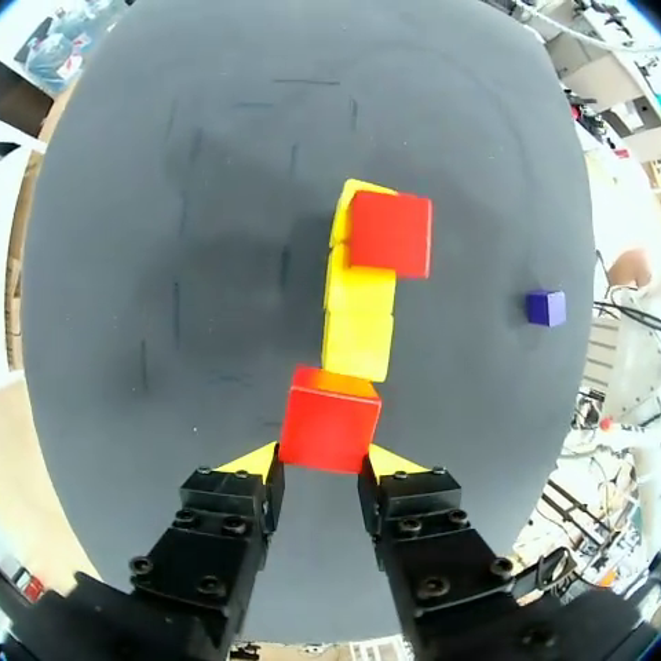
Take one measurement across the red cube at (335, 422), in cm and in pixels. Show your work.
Actual size ≈ 3.1 cm
Endpoints: (285, 411), (374, 431)
Size in pixels = √((374 - 285)² + (431 - 411)²) = 91 px
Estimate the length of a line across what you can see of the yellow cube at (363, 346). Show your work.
Actual size ≈ 3.2 cm
Endpoints: (324, 342), (390, 349)
Size in pixels = √((390 - 324)² + (349 - 342)²) = 66 px
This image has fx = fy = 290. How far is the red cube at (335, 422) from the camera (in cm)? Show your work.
Depth = focal length × actual size / size in pixels = 290 × 3.1 / 91 = 9.9 cm
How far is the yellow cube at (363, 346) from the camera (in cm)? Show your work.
Depth = focal length × actual size / size in pixels = 290 × 3.2 / 66 = 14.1 cm
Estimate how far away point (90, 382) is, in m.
0.207
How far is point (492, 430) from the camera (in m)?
0.250
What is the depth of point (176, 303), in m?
0.207
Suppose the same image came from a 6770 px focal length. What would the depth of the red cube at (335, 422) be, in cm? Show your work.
Depth = focal length × actual size / size in pixels = 6770 × 3.1 / 91 = 230.6 cm
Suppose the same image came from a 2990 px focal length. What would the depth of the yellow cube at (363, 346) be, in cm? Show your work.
Depth = focal length × actual size / size in pixels = 2990 × 3.2 / 66 = 145.0 cm
